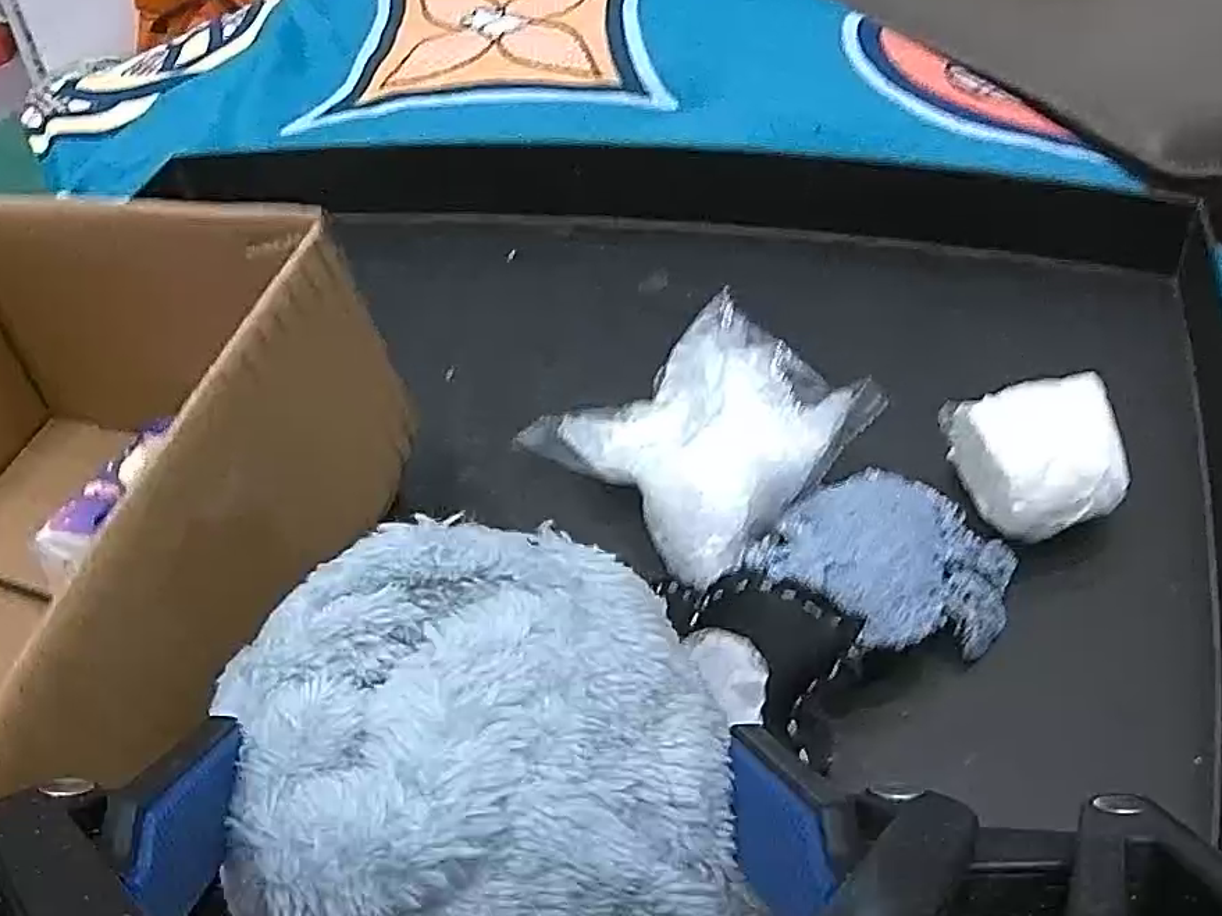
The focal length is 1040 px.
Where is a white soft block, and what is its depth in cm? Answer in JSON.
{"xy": [1037, 453], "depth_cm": 22.8}
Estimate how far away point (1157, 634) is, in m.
0.219
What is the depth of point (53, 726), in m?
0.169
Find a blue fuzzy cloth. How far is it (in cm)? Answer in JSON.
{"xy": [887, 558], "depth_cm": 22.8}
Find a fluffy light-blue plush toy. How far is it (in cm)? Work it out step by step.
Location: (477, 765)
Opposite edges: (237, 762), (729, 767)
Size in the image = sqrt((729 - 237)^2 + (767 - 762)^2) = 492 px
Physical size: about 6.0 cm
Depth = focal length * physical size / size in the image = 1040 * 6.0 / 492 = 12.7 cm
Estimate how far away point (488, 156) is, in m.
0.359
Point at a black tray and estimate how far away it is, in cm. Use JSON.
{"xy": [1079, 683], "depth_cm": 21.7}
